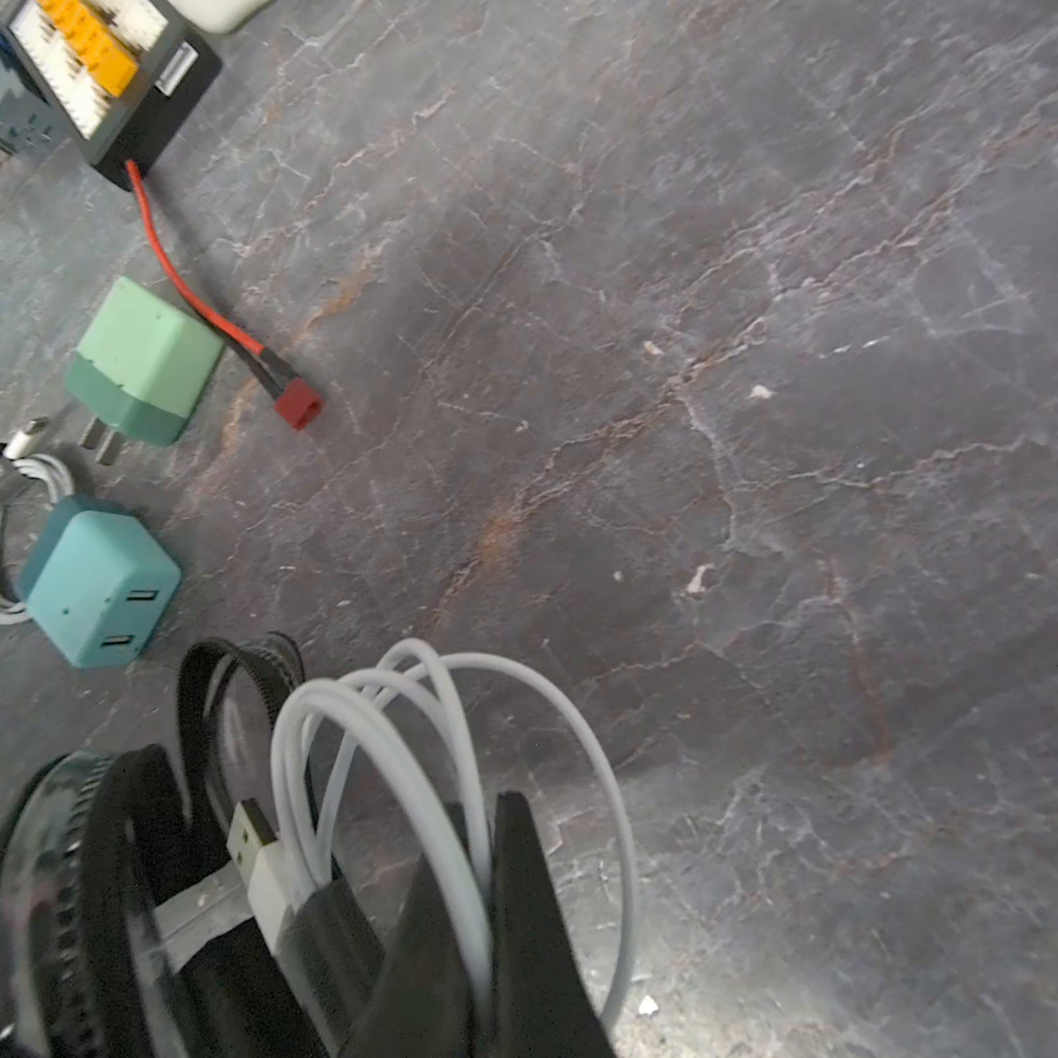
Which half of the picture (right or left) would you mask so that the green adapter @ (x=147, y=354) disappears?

Left

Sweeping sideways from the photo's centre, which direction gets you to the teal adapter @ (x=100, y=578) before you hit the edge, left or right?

Left

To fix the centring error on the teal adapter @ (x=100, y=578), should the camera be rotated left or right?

Left

